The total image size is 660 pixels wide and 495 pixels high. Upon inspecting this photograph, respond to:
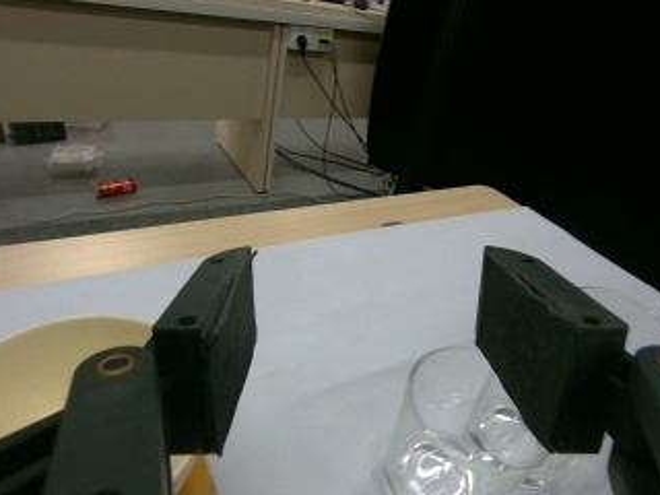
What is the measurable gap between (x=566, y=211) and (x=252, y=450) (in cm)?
128.6

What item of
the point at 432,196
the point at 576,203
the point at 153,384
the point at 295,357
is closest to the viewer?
the point at 153,384

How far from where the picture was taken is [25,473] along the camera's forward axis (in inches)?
2.39

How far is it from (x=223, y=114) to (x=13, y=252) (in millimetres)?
1364

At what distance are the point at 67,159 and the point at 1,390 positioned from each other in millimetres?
1845

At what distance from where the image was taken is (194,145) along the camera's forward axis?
222.9cm

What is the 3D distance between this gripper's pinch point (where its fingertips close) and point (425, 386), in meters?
0.163

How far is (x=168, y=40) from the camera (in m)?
1.417

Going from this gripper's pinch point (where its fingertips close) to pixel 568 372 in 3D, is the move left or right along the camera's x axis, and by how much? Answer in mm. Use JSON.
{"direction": "right", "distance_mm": 28}

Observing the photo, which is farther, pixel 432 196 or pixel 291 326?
pixel 432 196

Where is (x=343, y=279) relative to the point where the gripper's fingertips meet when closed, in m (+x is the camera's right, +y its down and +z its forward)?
(0.003, 0.023, 0.315)

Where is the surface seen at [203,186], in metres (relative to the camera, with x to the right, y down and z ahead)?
(-0.540, -0.259, 1.905)

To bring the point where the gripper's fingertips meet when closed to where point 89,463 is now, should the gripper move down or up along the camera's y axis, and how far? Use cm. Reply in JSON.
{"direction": "down", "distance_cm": 1.7}

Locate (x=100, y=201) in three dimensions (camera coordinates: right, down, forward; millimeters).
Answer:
(-862, -174, 1672)

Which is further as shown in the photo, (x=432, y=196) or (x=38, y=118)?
(x=38, y=118)

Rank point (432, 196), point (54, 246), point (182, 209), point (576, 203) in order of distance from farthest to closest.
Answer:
point (182, 209) → point (576, 203) → point (432, 196) → point (54, 246)

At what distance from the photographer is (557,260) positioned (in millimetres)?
529

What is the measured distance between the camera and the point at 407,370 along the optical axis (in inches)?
13.71

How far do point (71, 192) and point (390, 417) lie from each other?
173.8 cm

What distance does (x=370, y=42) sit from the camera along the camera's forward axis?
1729mm

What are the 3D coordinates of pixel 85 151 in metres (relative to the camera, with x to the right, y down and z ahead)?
(-1.024, -0.402, 1.866)

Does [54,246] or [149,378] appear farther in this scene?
[54,246]

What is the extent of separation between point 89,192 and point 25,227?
0.293m

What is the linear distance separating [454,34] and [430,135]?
0.327 metres

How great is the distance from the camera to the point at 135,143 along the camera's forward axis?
213.1 centimetres

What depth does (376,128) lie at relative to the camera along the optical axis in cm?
173.6

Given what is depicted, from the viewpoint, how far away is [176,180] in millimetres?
1908
